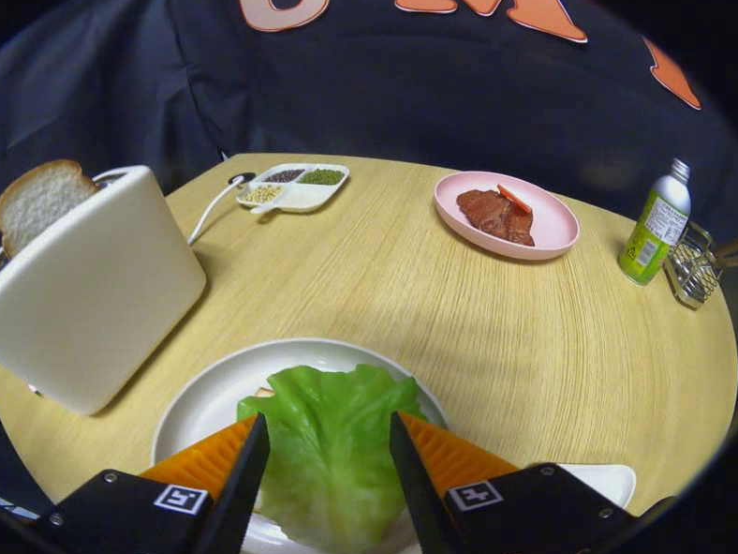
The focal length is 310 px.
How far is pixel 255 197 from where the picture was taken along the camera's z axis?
16.95 inches

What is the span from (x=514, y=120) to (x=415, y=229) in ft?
1.20

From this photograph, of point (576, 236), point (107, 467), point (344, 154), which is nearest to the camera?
point (107, 467)

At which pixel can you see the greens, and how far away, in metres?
[330,454], 0.130 metres

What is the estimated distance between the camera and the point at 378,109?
0.58m

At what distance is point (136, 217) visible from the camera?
0.18 m

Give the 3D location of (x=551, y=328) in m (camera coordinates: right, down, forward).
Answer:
(0.173, 0.052, 0.250)

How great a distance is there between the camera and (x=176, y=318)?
24.5 centimetres

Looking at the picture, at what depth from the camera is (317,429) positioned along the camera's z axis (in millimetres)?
139

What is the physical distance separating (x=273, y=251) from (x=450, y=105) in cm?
47.7

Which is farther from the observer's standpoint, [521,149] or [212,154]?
[212,154]

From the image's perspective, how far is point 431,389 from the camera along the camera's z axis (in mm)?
214

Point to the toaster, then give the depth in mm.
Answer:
(87, 285), 149 mm

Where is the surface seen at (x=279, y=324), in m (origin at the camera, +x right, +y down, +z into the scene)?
(-0.079, 0.049, 0.263)

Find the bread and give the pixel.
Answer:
(38,202)

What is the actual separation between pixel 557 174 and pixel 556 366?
47.3cm

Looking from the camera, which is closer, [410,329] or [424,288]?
[410,329]

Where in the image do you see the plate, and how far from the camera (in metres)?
(199, 403), 0.172 metres

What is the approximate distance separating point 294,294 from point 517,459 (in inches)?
10.13

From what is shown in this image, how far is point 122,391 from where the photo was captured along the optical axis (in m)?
0.19

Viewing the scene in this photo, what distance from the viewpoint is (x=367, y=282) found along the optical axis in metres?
0.30
